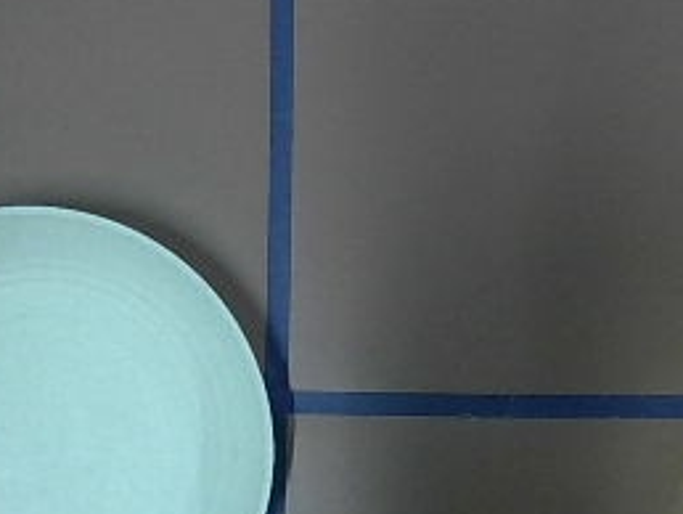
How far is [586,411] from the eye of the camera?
0.522 meters

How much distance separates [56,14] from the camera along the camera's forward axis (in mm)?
532

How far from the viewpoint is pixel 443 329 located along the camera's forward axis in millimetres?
524

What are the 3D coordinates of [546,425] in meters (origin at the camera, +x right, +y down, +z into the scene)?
(0.087, 0.072, 0.522)

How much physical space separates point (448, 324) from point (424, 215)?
0.048 m

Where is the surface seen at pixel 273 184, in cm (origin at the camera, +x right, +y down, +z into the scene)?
(-2.9, -3.1, 52.8)

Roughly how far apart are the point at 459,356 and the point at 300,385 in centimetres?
6.9

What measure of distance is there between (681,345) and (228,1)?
0.800 ft

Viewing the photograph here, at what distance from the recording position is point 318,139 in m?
0.529

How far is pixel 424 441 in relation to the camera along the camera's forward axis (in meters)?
0.522

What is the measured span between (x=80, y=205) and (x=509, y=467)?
216 mm

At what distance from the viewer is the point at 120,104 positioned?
1.738 feet

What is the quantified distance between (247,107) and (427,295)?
0.112 meters

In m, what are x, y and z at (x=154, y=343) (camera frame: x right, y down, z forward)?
(-0.080, 0.037, 0.521)

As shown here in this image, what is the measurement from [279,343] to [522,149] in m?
0.133

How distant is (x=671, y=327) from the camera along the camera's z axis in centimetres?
52.4

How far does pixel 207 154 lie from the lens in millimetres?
528

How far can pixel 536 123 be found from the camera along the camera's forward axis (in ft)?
1.735
